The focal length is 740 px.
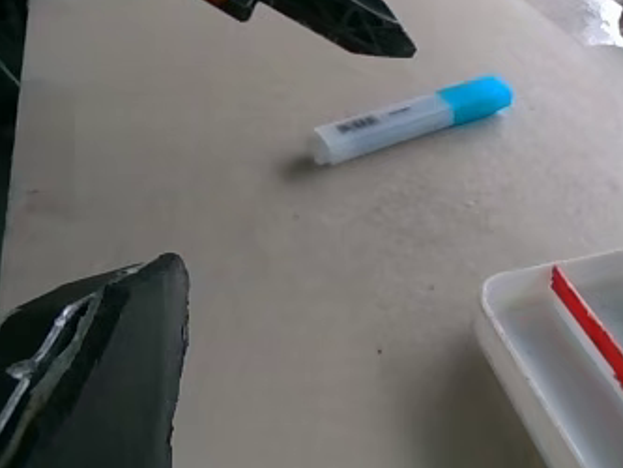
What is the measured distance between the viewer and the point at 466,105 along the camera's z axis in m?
0.392

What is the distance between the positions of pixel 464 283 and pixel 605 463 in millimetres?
91

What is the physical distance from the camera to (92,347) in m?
0.072

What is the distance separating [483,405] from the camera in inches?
9.87

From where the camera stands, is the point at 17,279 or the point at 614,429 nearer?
the point at 614,429

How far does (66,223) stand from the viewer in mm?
350

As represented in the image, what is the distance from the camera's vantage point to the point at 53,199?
0.366 metres

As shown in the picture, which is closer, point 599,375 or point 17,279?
point 599,375

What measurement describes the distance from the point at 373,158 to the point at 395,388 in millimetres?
146

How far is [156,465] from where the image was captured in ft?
0.278

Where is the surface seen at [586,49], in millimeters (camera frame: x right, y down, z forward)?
(175, -118, 456)

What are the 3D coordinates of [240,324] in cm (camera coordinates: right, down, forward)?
(-2.7, 3.5, 29.3)

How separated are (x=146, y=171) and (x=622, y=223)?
230mm

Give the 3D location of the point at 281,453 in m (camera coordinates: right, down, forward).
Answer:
(-0.010, 0.072, 0.246)

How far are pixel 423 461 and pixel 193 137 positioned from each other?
22.7 cm

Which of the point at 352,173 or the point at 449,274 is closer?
the point at 449,274

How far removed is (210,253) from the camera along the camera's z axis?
326 millimetres

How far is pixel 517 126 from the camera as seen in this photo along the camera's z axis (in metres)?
0.390

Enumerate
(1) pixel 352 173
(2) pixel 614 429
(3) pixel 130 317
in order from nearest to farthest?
(3) pixel 130 317 < (2) pixel 614 429 < (1) pixel 352 173

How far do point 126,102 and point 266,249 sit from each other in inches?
6.39

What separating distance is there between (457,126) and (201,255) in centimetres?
15.9

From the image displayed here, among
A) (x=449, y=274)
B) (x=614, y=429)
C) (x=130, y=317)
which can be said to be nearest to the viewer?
(x=130, y=317)

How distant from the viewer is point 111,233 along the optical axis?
342 mm
